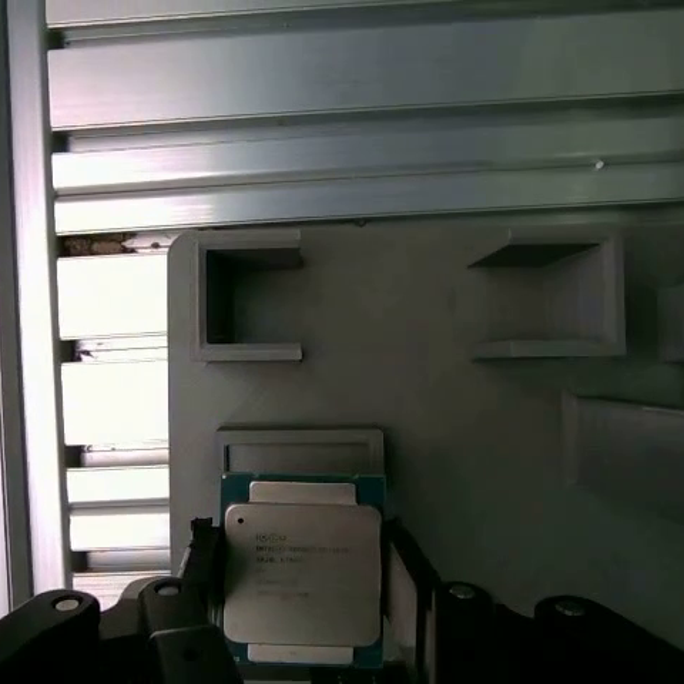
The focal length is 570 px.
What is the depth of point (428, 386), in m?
0.202
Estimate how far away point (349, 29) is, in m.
0.211
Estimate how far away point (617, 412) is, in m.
0.171
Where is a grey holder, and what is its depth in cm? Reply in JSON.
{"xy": [552, 288], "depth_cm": 19.4}
